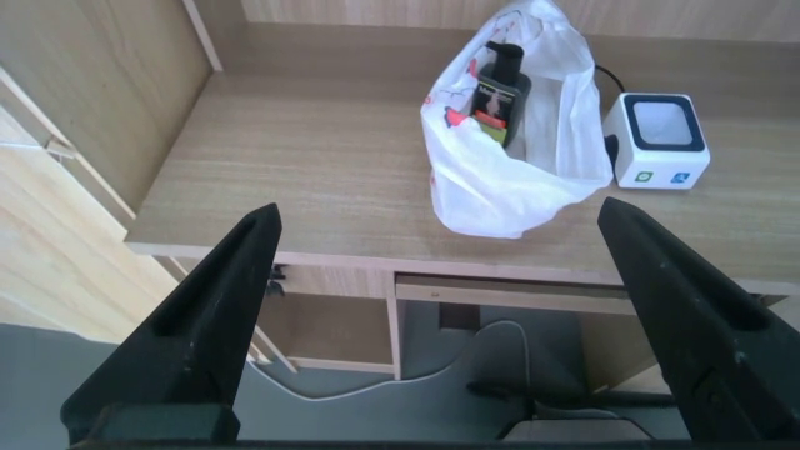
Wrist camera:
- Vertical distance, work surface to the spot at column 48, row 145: 0.104 m
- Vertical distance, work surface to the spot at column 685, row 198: 0.000 m
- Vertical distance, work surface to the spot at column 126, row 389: 0.339 m
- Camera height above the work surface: 0.413 m
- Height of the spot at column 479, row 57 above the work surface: 0.114 m
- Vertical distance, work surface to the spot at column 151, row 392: 0.340 m
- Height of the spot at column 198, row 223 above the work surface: 0.000 m
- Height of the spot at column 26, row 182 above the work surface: 0.039 m
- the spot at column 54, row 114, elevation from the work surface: 0.126 m
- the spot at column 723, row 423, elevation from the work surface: 0.327 m
